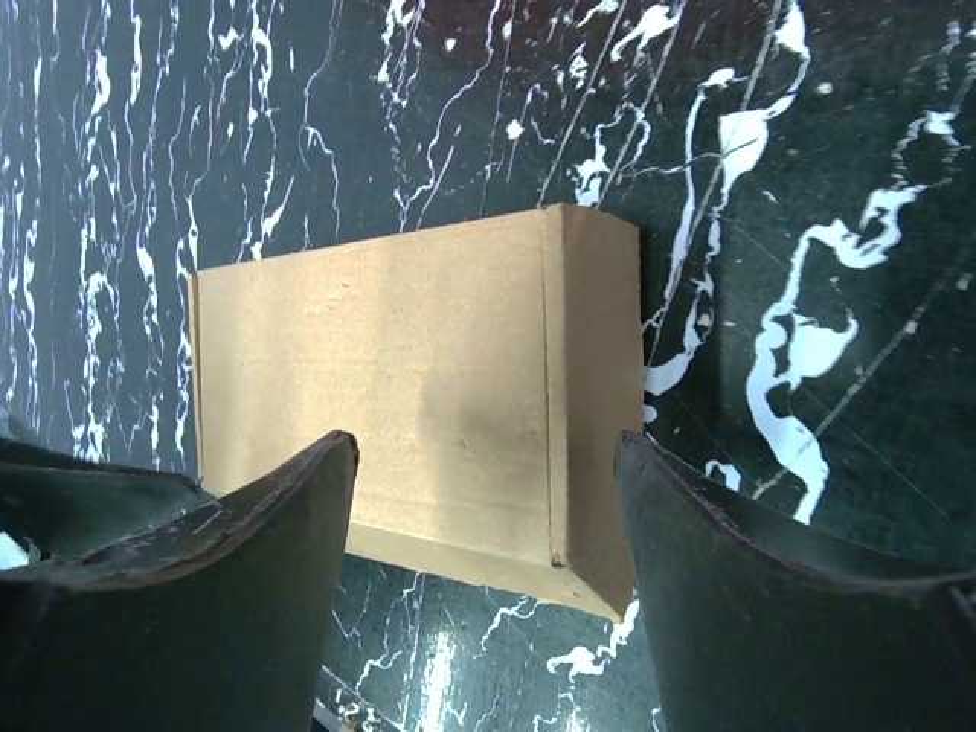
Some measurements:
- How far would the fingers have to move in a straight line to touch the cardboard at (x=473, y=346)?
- 3.0 cm
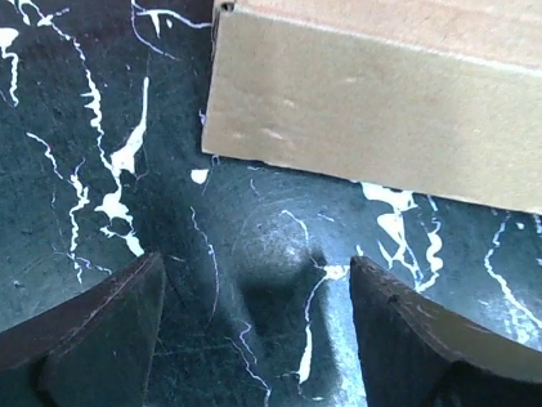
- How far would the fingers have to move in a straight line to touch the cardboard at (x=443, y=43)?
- 8.2 cm
